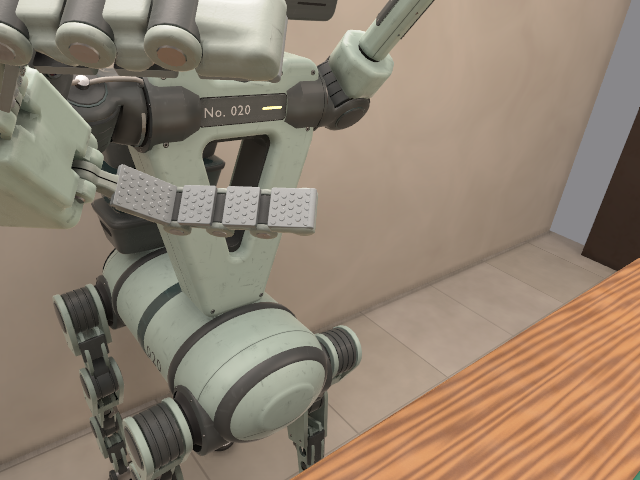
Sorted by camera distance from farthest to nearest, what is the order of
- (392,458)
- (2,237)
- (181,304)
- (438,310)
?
(438,310) > (2,237) > (181,304) > (392,458)

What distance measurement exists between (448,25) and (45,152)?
5.804 feet

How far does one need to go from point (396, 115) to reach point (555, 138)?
4.309ft

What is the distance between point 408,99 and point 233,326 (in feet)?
3.964

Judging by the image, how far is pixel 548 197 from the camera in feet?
9.496

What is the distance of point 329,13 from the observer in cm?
71.1

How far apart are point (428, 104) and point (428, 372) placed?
38.78 inches

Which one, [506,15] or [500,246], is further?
[500,246]

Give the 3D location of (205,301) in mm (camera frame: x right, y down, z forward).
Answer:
(-189, 102, 824)

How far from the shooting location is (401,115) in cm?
176.8

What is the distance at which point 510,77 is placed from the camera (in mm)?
2111

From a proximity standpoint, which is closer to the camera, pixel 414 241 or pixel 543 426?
pixel 543 426

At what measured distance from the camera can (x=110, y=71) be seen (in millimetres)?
611

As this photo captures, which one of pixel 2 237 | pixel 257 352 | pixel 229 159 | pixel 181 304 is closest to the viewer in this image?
pixel 257 352

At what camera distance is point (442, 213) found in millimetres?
2222

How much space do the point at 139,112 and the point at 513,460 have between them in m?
0.639

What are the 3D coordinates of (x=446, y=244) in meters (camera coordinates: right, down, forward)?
(0.598, 0.021, 2.362)

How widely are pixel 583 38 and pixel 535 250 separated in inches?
44.09

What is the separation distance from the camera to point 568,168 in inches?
114.28

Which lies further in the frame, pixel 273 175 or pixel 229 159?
pixel 229 159

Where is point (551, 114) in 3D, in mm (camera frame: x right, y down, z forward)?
(1153, -625, 2487)

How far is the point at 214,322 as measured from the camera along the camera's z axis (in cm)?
84.2

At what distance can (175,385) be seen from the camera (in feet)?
2.714
